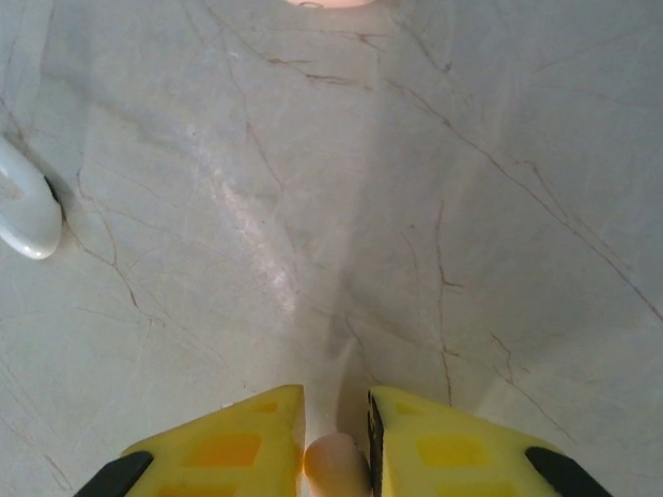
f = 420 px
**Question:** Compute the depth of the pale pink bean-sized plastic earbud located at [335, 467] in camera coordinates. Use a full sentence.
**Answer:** Along the camera's viewing axis, the pale pink bean-sized plastic earbud located at [335, 467] is 86 mm out.

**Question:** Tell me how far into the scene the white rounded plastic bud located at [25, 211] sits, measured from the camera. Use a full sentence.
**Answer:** The white rounded plastic bud located at [25, 211] lies at roughly 100 mm from the camera.

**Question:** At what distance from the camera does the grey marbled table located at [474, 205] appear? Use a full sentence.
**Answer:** The grey marbled table located at [474, 205] appears at a camera distance of 80 mm.

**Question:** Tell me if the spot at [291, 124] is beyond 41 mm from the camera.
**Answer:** Yes.

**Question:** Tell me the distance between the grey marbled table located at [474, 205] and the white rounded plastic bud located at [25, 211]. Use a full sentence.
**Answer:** In the real scene, the grey marbled table located at [474, 205] and the white rounded plastic bud located at [25, 211] are separated by 103 mm, point to point.

